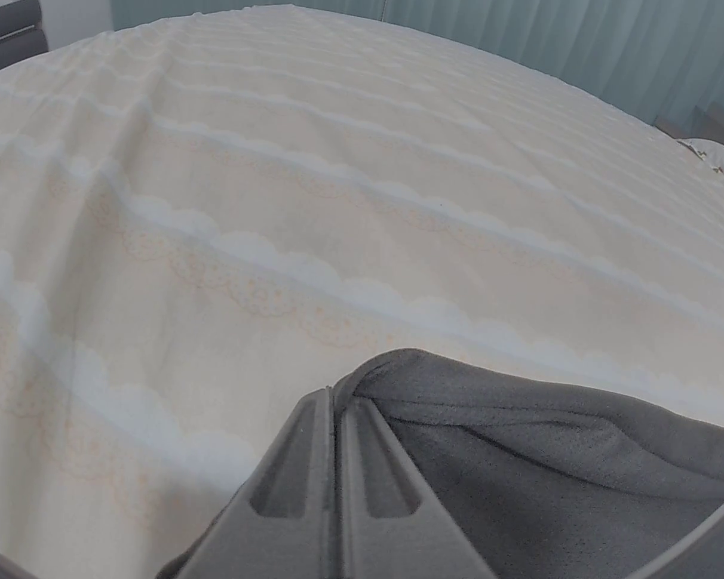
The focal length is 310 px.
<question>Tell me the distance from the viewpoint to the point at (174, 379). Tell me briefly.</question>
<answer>Somewhere near 8.5 cm.</answer>
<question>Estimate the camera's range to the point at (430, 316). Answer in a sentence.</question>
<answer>The point at (430, 316) sits about 12.2 cm away.</answer>
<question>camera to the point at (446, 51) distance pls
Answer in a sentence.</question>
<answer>It's about 55.1 cm away.</answer>
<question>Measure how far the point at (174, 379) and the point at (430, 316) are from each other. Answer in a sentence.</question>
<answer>That's roughly 9.4 cm.</answer>
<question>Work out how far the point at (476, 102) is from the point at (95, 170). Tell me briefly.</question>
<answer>Around 37.9 cm.</answer>
